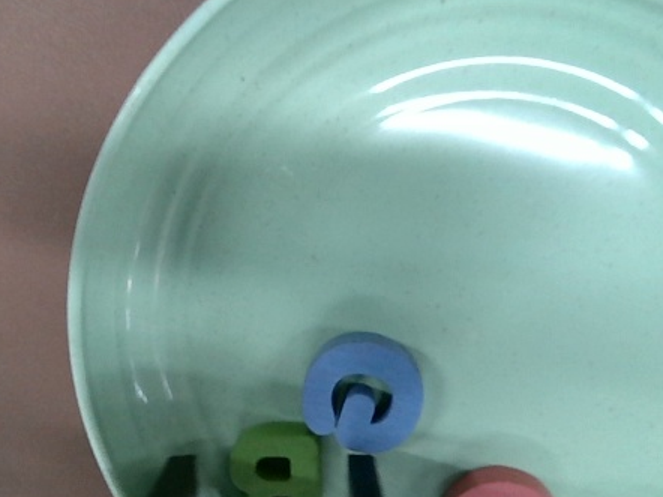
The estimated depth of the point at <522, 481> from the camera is 15 cm.
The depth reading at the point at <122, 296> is 15 cm.
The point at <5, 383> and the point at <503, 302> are 15 cm apart.
